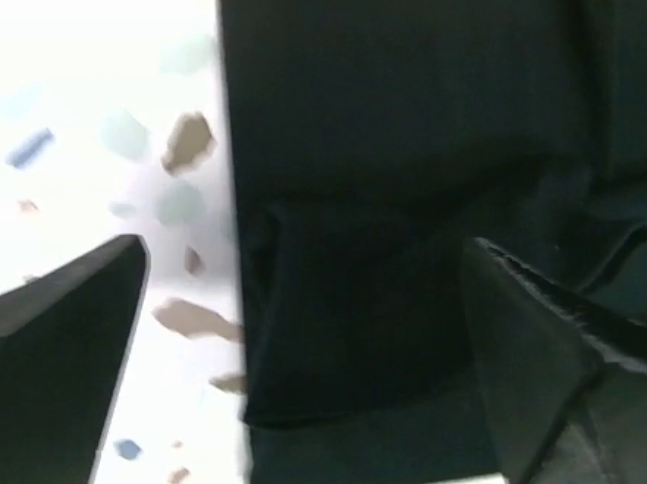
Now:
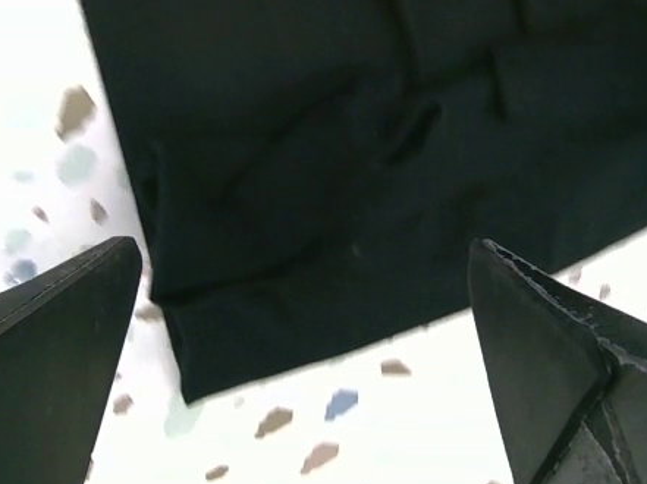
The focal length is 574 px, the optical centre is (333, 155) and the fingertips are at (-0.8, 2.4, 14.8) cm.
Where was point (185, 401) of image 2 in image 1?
out of view
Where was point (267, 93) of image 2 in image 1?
[416, 159]
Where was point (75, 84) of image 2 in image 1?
[194, 110]
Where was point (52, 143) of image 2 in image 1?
[156, 174]
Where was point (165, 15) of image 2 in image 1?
[313, 47]
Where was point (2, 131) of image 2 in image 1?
[104, 153]
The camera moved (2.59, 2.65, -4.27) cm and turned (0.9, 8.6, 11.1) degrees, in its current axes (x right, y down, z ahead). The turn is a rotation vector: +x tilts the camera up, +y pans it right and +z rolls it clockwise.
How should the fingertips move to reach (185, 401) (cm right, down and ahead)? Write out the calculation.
In image 1: out of view, so can't triangulate
Depth ≈ 23.4 cm
Right of the camera = (x - centre x) · depth / focal length = (185 - 333) · 23.4 / 574 = -6.0 cm
Down from the camera = (y - centre y) · depth / focal length = (401 - 155) · 23.4 / 574 = 10.0 cm
Offset = (right, down, depth) - fingertips = (-6.0, 10.0, 23.4) - (-0.8, 2.4, 14.8) = (-5.2, 7.6, 8.6) cm
Between the fingers? no
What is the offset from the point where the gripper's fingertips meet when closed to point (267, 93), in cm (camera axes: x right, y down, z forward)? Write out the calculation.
In image 1: (416, 159)
Lens distortion: small
Without the rotation = (416, 159) rotated by (-0.9, -8.6, -11.1) degrees = (330, 160)
Disparity in y = 160 - 93 = 67 px
Pixels from centre = 160 - 155 = 5 px
Depth = (focal length · move down - pixels from centre · move ahead) / disparity = (574 · 2.65 - 5 · (-4.27)) / 67 = (1521.1 - (-21.35)) / 67 = 1542.45 / 67 = 23.0 cm
Right of the camera = (x - centre x) · depth / focal length = (267 - 333) · 23.0 / 574 = -2.6 cm
Down from the camera = (y - centre y) · depth / focal length = (93 - 155) · 23.0 / 574 = -2.5 cm
Offset = (right, down, depth) - fingertips = (-2.6, -2.5, 23.0) - (-0.8, 2.4, 14.8) = (-1.8, -4.9, 8.2) cm
Between the fingers? no
